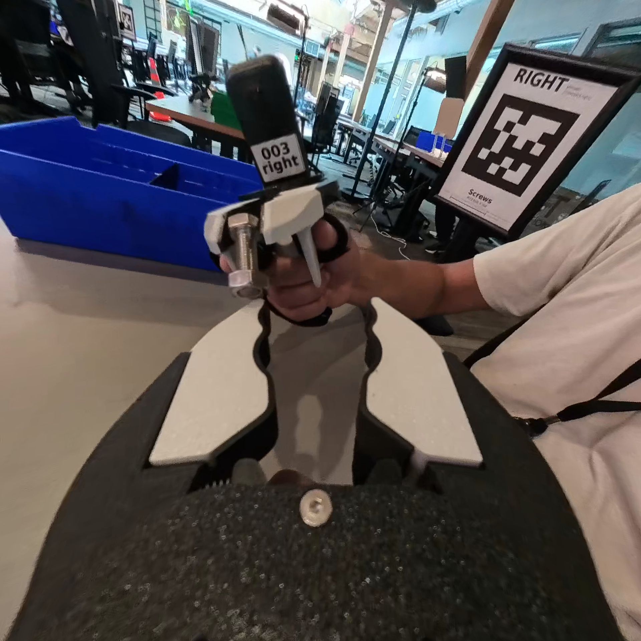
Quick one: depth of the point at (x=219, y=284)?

Maybe 36 cm.

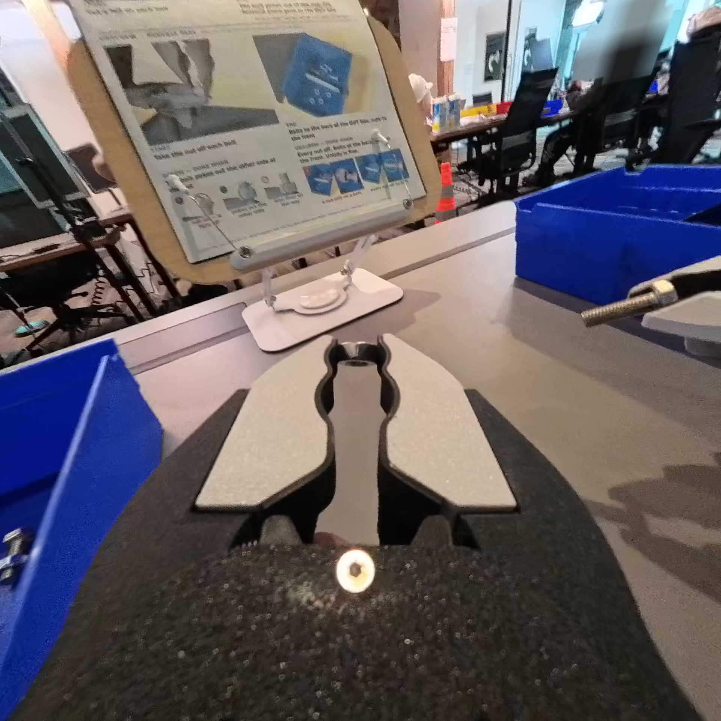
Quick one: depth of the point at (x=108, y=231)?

Maybe 182 cm.

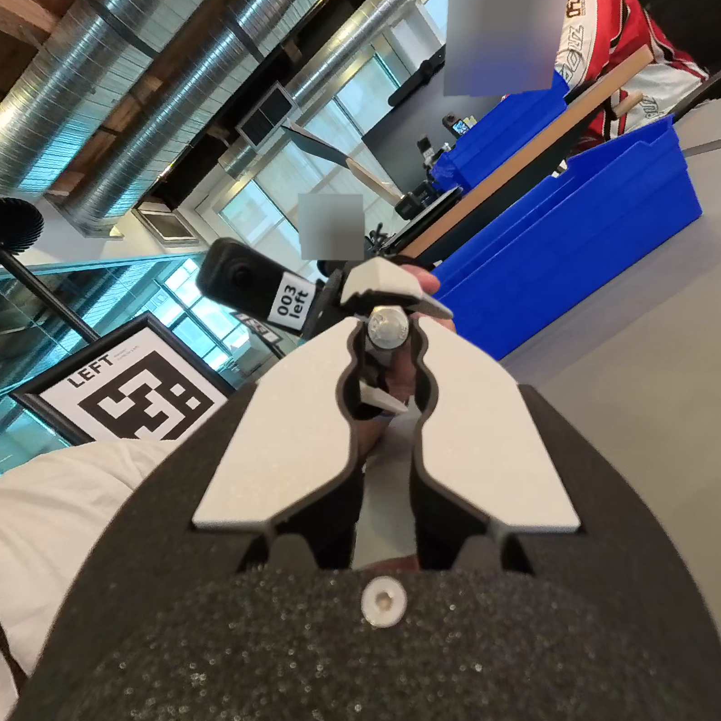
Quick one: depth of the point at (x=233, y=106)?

Maybe 407 cm.

